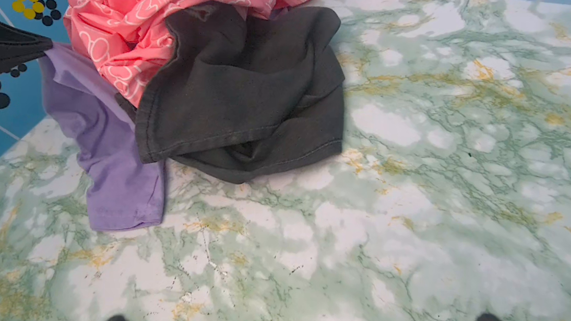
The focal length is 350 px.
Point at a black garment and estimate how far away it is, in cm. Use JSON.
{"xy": [242, 106], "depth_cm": 38.8}
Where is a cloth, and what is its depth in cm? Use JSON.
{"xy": [106, 128], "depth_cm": 47.2}
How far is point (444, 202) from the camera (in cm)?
32.6
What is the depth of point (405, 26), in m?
0.489
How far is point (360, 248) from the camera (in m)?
0.321
